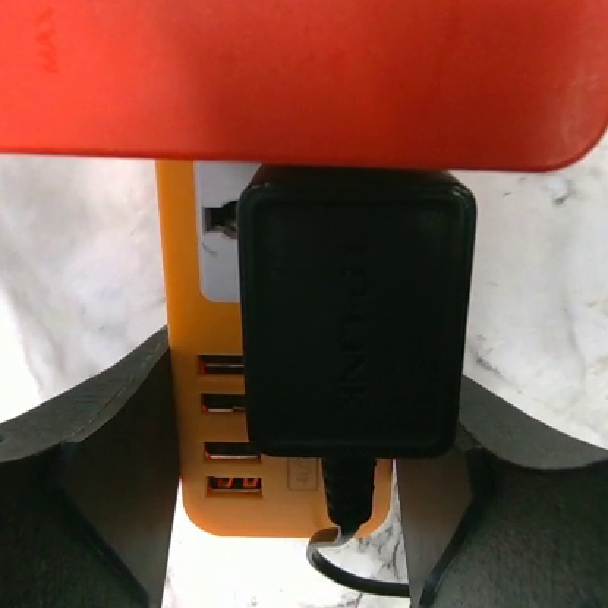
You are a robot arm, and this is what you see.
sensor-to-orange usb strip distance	128 mm
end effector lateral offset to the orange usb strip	11 mm left
